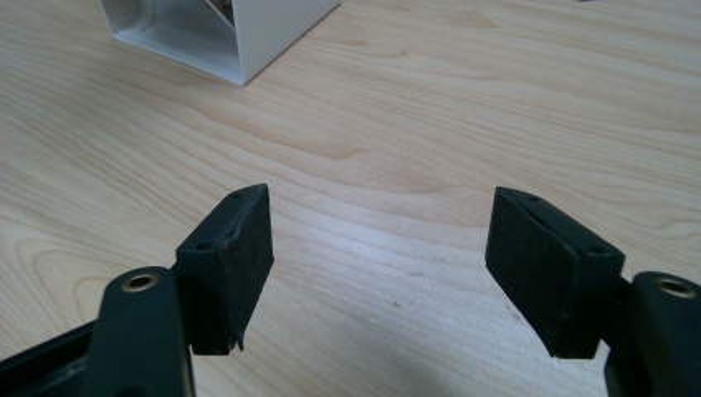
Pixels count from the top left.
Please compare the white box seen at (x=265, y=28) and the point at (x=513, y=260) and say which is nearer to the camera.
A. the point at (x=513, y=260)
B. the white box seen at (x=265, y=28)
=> A
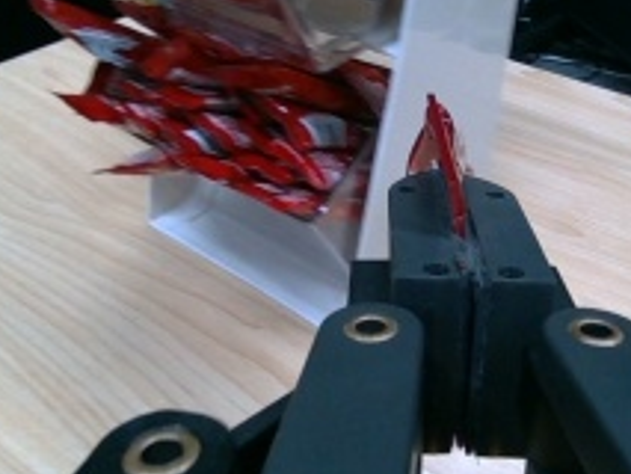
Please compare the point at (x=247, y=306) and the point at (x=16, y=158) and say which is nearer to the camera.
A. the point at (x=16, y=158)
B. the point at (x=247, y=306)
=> B
